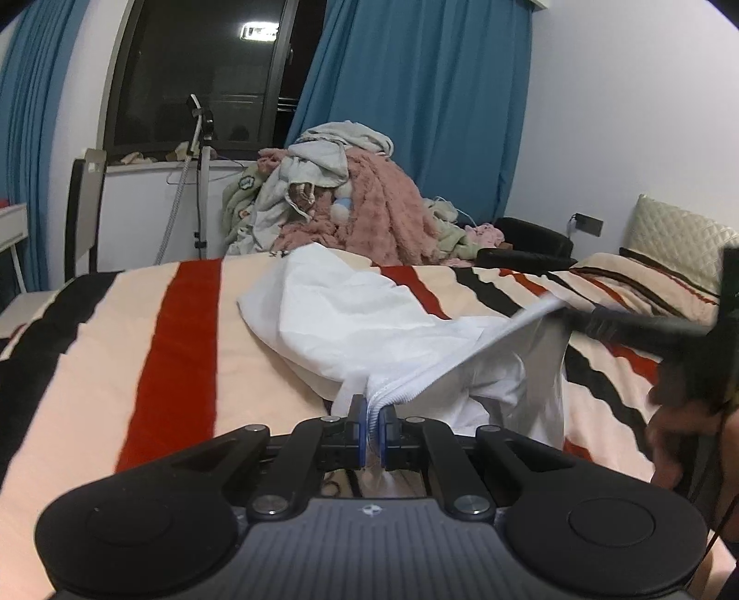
Find the depth of the spot at pixel (475, 170).
=> The depth of the spot at pixel (475, 170) is 1.91 meters.
i need the depth for the spot at pixel (305, 137)
=> From where the picture was taken, the spot at pixel (305, 137) is about 1.32 meters away.
what is distance of the spot at pixel (372, 255) to the camera
=> The spot at pixel (372, 255) lies at roughly 1.19 meters from the camera.
In this picture, how far from the camera is the spot at pixel (491, 102)?
=> Seen from the camera, the spot at pixel (491, 102) lies at a depth of 1.72 meters.
How far from the camera would you say the spot at pixel (501, 274) is?
=> The estimated depth of the spot at pixel (501, 274) from the camera is 0.92 meters.
Which is closest to the camera between the spot at pixel (468, 69) and the spot at pixel (185, 61)?
=> When the spot at pixel (468, 69) and the spot at pixel (185, 61) are compared by distance to the camera, the closer is the spot at pixel (185, 61).
Give the 3D distance separating the spot at pixel (185, 61) and the spot at pixel (305, 137).
=> Going straight from the spot at pixel (185, 61) to the spot at pixel (305, 137) covers 0.87 meters.
